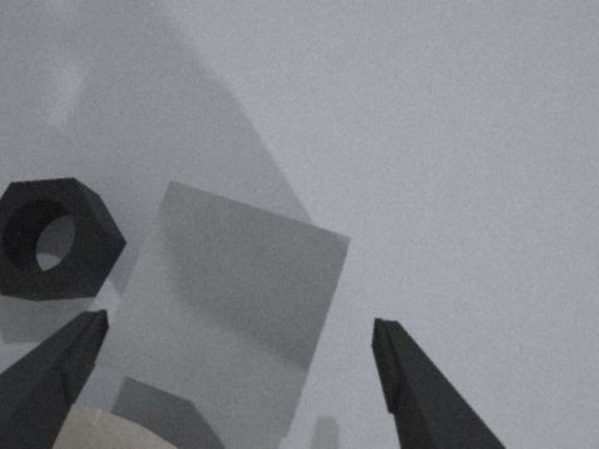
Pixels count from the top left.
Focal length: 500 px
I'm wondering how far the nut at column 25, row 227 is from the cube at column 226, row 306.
Around 9.5 centimetres.
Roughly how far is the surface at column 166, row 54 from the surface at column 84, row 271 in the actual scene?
Around 9.4 centimetres.
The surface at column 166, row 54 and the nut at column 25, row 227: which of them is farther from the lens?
The surface at column 166, row 54.
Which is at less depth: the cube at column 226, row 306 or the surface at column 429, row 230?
The cube at column 226, row 306.
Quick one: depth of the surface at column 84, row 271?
Around 16.1 centimetres.
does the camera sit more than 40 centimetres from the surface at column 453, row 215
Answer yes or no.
No.
